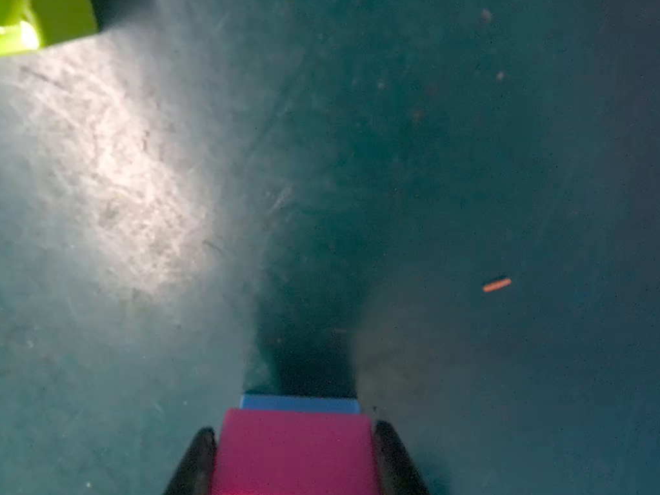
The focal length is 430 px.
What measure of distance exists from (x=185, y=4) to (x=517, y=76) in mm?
63

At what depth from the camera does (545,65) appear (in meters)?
0.085

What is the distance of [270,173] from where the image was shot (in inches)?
3.56

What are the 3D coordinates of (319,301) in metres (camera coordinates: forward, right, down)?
(0.106, -0.003, 0.012)

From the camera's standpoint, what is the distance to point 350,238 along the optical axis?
98mm

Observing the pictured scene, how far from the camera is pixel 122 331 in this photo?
0.350ft

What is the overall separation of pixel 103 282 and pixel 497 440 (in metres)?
0.113

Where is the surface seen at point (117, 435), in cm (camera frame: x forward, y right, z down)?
(12.3, -6.3, 5.1)

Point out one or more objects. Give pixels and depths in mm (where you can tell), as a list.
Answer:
- pink brick [293, 478]: 83 mm
- light blue brick [299, 404]

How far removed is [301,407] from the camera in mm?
108

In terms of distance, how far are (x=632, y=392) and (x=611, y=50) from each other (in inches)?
3.24

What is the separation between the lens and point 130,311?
0.341ft

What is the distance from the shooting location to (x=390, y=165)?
9.1 centimetres

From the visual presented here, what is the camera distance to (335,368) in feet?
0.378

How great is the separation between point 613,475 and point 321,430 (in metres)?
0.097

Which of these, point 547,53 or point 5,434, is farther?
point 5,434

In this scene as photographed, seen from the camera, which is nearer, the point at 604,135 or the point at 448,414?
the point at 604,135

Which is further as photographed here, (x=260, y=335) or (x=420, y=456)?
(x=420, y=456)
